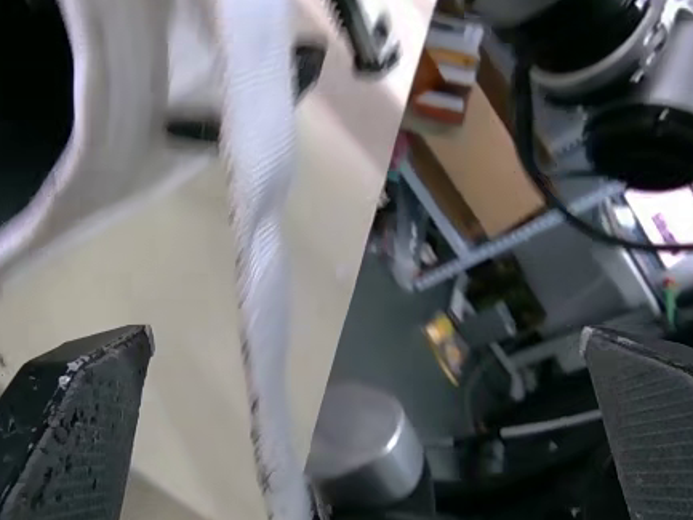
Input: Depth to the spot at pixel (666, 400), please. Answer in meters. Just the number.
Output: 0.081
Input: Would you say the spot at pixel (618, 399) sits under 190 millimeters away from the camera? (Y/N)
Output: Y.
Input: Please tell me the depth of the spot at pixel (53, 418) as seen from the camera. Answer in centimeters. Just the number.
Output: 6.5
